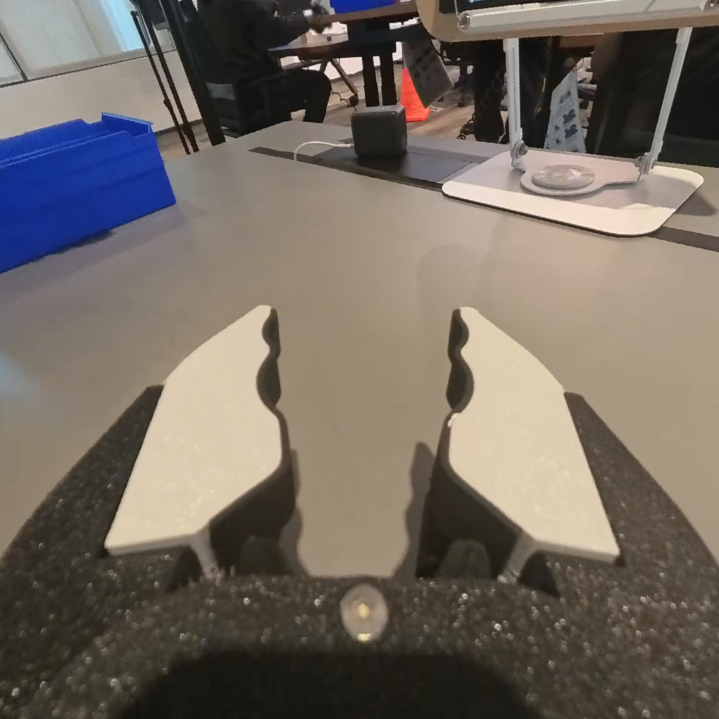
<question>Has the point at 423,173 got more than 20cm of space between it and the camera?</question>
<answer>yes</answer>
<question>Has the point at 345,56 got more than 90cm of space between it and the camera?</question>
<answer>yes</answer>
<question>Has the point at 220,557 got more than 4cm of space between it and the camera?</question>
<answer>yes</answer>
